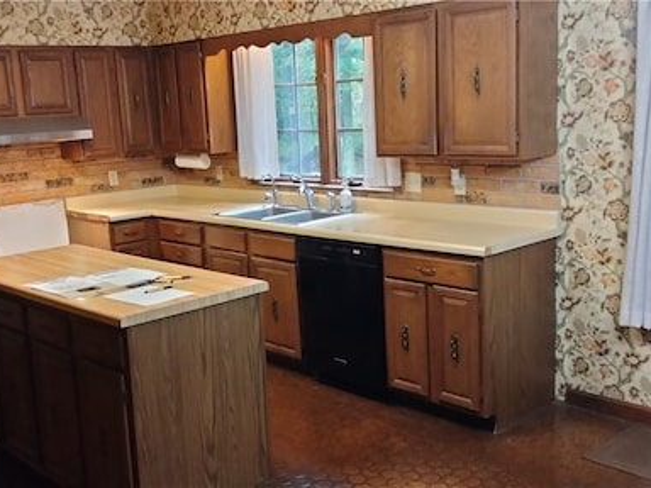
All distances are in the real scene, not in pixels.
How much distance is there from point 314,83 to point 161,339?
108 inches

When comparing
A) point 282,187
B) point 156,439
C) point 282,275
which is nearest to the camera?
point 156,439

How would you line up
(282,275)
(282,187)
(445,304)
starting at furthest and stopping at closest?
(282,187) → (282,275) → (445,304)

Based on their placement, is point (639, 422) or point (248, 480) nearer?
point (248, 480)

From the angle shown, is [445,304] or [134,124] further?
[134,124]

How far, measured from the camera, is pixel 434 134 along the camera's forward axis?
398 centimetres

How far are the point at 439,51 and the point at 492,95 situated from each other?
365 millimetres

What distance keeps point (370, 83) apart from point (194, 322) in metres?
2.23

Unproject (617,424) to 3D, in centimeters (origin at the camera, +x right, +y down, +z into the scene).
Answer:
(135, 83, 374)

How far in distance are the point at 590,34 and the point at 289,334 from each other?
2244mm

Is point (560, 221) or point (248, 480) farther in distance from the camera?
point (560, 221)

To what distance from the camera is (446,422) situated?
12.6 feet

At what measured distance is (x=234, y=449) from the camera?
9.89 feet

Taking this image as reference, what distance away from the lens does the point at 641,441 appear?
355 centimetres

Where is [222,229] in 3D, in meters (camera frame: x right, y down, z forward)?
(-0.63, -0.09, 4.86)

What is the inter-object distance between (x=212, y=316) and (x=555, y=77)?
2004 millimetres

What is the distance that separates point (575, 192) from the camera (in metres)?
3.80

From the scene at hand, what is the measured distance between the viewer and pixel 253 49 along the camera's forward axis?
5332 millimetres

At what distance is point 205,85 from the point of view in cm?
549

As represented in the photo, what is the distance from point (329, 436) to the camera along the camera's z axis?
373 cm

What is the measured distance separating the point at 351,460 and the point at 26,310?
150 centimetres

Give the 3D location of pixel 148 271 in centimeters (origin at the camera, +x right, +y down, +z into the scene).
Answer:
(-73, 12, 328)

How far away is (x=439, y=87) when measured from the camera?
390 cm
